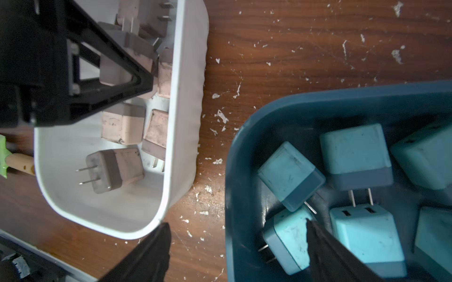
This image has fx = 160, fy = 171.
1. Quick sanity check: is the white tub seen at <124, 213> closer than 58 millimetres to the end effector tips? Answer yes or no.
No.
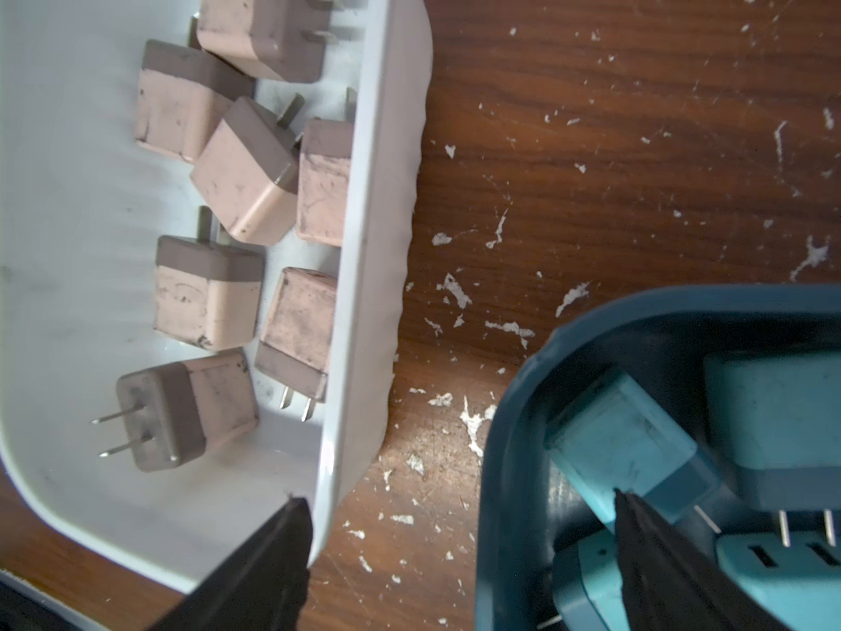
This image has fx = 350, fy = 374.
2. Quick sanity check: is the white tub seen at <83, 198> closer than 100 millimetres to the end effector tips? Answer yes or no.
No.
